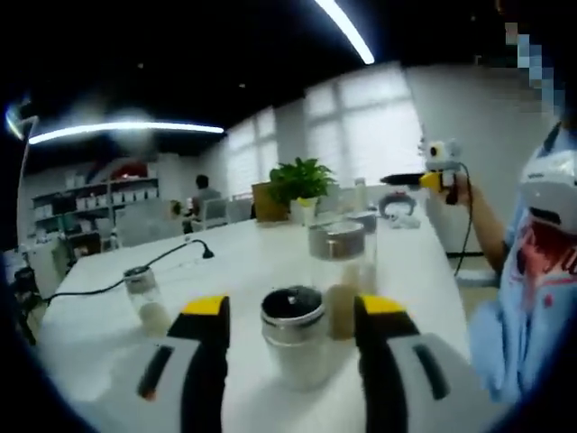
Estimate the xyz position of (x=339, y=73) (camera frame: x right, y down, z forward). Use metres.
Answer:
(0.720, -2.209, 2.295)

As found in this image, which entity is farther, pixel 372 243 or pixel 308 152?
pixel 308 152

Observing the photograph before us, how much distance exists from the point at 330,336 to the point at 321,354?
0.070m

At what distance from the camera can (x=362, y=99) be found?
219.6 cm

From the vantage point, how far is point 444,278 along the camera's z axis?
0.765 ft

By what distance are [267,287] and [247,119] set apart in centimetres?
409.9

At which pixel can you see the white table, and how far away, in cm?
[242, 262], 47.1 cm

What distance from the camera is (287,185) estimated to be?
104.3 centimetres

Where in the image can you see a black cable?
(116,281)

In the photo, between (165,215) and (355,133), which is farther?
(355,133)

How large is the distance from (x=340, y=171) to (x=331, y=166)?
167 millimetres

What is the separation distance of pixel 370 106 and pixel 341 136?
0.632 m

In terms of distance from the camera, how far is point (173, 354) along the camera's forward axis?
0.041m

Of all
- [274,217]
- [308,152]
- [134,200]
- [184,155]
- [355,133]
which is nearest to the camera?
[274,217]

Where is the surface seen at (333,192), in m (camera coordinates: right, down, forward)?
(0.319, -0.174, 1.496)

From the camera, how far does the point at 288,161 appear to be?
10.328 ft

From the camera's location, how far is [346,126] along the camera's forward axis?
2432mm

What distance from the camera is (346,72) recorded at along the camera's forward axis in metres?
2.224

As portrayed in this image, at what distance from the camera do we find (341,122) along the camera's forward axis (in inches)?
97.02
